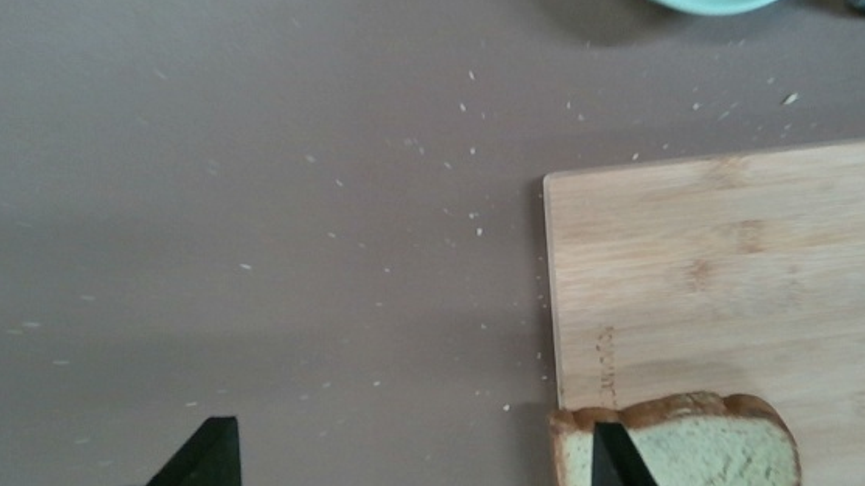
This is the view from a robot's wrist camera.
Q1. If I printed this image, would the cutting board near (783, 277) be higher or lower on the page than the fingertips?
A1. In the image, the cutting board near (783, 277) appears higher than the fingertips.

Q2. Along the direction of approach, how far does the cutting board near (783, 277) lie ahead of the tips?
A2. Around 16.9 centimetres to go.

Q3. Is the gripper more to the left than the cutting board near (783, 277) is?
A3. Yes

